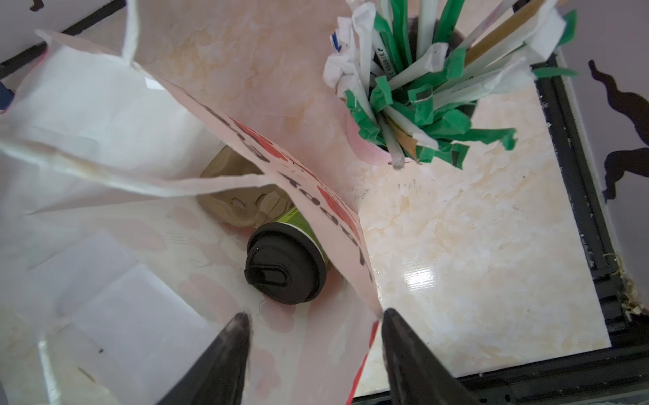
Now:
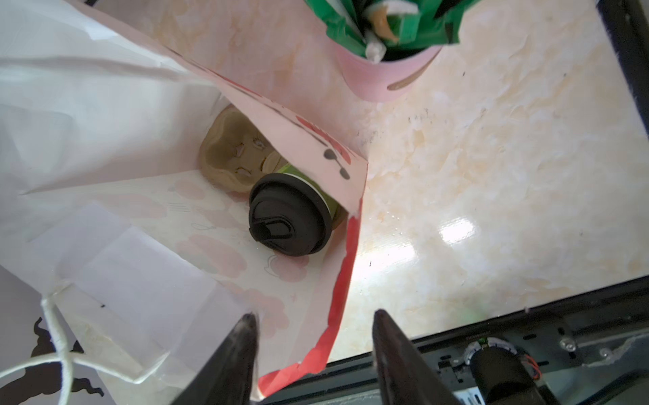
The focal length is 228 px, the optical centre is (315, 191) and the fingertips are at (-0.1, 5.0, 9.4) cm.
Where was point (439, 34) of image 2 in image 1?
[445, 154]
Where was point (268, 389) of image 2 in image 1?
out of view
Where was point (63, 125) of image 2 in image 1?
[87, 149]
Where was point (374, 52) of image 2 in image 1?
[396, 157]
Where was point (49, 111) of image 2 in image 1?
[80, 136]
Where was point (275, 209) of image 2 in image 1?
[275, 257]
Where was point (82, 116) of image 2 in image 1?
[107, 142]
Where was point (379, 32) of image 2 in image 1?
[402, 144]
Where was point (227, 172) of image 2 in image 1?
[225, 203]
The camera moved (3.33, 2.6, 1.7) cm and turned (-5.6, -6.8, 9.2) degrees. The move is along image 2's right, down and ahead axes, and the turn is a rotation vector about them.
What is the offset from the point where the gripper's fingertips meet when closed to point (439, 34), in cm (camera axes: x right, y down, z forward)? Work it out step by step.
Same point in image 1: (445, 154)
Lens distortion: small, but non-square pixels can throw off triangulation
Depth by eye ~ 11.9 cm
Right of the camera ~ 6.5 cm
Down from the camera ~ -7.7 cm
Offset = (right, down, depth) - fingertips = (6.5, -7.7, 11.9) - (-0.1, 5.0, 9.4) = (6.6, -12.7, 2.5) cm
Is that point where the fingertips would close? no
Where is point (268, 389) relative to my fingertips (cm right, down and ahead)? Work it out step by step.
Same point in image 1: out of view, so can't triangulate
Depth by eye ~ 10.9 cm
Right of the camera ~ -2.2 cm
Down from the camera ~ 8.9 cm
Offset = (right, down, depth) - fingertips = (-2.2, 8.9, 10.9) - (-0.1, 5.0, 9.4) = (-2.1, 3.9, 1.5) cm
Is that point where the fingertips would close? no
